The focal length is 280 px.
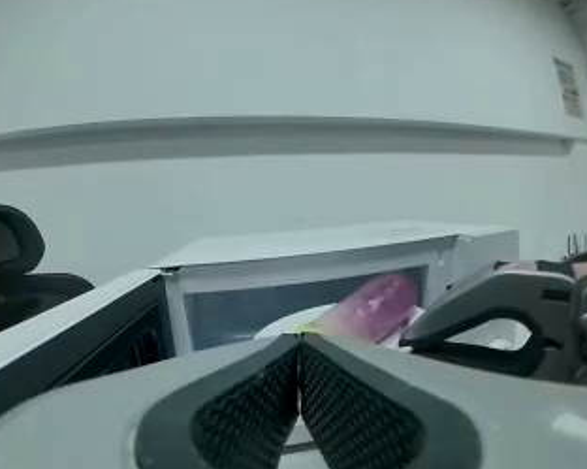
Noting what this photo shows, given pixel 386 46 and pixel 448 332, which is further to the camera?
pixel 386 46

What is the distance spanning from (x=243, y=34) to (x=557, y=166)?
2705 mm

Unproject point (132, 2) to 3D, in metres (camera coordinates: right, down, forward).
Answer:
(-0.837, -1.144, 1.055)

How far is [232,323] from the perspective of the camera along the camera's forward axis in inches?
22.52

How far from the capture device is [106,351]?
0.542ft

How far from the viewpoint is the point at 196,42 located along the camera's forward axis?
1.148 metres

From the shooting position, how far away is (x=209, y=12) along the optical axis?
114.1 centimetres

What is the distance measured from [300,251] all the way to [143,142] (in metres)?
1.295

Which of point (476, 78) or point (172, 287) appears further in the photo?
point (476, 78)

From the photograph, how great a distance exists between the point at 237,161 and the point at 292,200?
342 millimetres

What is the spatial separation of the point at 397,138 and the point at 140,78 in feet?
4.641

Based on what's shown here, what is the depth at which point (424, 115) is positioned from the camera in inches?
55.62

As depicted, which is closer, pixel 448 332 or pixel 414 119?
pixel 448 332

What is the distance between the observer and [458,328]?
16.6cm

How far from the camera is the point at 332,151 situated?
4.819 ft

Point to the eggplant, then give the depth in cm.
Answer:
[365, 304], 20.5 cm

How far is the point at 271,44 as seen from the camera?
1.219 metres

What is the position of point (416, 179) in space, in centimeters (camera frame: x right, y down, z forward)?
(73.5, -31.5, 158.7)
